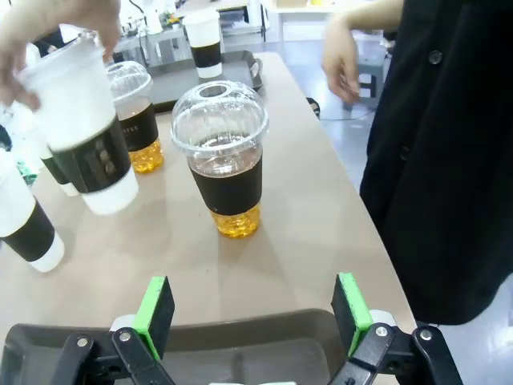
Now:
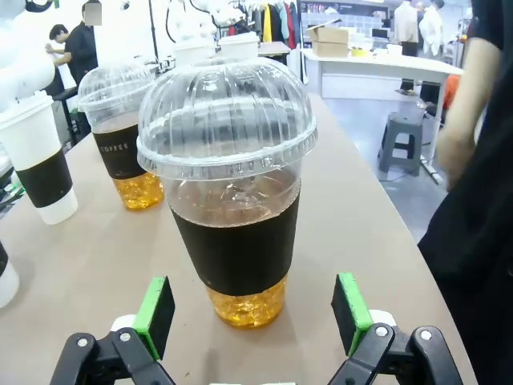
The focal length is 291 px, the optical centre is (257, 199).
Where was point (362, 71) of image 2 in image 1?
[321, 20]
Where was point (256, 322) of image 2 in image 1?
[244, 233]
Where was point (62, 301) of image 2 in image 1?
[107, 247]
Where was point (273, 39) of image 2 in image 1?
out of view
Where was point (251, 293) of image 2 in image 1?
[240, 213]
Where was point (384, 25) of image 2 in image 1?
out of view
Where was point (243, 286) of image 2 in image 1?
[235, 209]
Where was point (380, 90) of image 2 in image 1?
hidden
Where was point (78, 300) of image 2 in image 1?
[120, 243]
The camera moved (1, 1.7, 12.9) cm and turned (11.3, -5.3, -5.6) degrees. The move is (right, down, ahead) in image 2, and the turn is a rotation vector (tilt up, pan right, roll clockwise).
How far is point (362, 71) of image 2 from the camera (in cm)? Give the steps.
Same point in image 1: (321, 20)
Lens distortion: too large to triangulate
Depth ≈ 154.1 cm
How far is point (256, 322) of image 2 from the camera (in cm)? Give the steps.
Same point in image 1: (244, 233)
Lens distortion: too large to triangulate
Depth ≈ 19.9 cm
